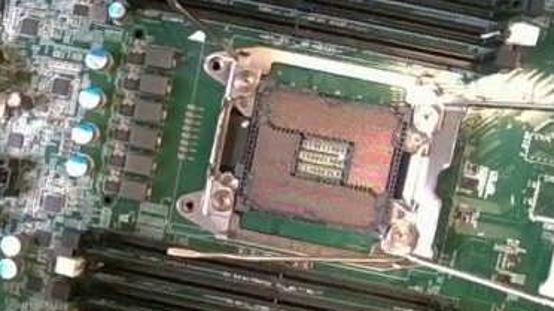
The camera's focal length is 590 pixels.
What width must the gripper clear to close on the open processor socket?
5.9cm.
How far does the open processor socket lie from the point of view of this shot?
22.8cm.
